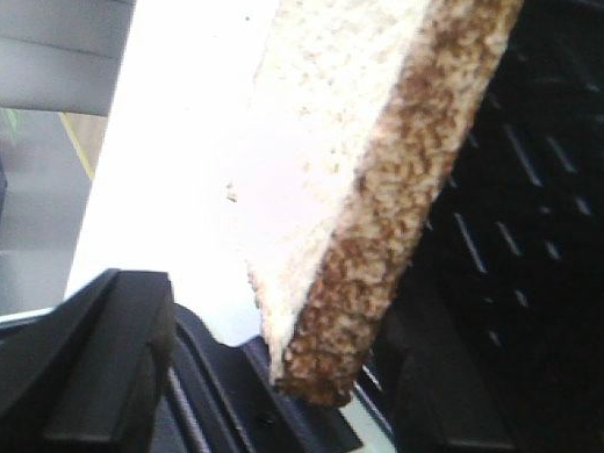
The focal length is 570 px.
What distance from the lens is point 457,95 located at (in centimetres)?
8.7

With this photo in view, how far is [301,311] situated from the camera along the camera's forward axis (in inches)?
3.86

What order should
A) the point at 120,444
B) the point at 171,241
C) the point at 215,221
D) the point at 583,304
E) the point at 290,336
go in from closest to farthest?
the point at 120,444 < the point at 290,336 < the point at 583,304 < the point at 215,221 < the point at 171,241

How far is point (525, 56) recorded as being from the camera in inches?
5.45

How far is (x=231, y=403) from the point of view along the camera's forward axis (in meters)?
0.168

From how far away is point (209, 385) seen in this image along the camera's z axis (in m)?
0.171

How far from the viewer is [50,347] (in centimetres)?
8.2

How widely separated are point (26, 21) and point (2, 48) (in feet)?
0.230

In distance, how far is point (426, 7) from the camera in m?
0.083

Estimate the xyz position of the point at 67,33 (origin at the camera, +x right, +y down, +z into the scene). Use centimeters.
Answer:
(-47.5, -39.2, 112.1)

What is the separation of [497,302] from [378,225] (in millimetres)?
66

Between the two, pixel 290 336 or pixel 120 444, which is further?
pixel 290 336

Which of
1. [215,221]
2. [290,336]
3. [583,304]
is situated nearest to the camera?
[290,336]

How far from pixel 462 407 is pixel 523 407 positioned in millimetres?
66

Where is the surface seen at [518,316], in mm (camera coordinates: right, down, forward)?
(52, 21, 141)

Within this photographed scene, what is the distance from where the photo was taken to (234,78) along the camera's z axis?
13.93 inches

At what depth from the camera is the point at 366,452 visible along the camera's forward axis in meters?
0.166

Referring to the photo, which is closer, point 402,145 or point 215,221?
point 402,145

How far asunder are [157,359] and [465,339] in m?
0.052

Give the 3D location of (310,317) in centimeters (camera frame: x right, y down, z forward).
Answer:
(0.1, 1.5, 9.9)

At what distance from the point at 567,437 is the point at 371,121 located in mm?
88

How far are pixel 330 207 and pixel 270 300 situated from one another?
2.6cm
